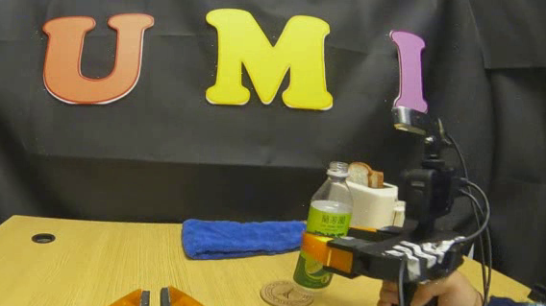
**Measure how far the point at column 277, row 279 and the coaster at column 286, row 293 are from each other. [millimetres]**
Approximately 51 millimetres.

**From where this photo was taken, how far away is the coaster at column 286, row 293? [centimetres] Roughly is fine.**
Approximately 46 centimetres.

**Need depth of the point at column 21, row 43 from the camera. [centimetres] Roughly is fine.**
Approximately 58 centimetres.

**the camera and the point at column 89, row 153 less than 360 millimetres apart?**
No.

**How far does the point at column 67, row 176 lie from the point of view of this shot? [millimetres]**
Approximately 632 millimetres.

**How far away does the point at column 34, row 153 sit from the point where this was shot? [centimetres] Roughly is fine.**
Approximately 60 centimetres.

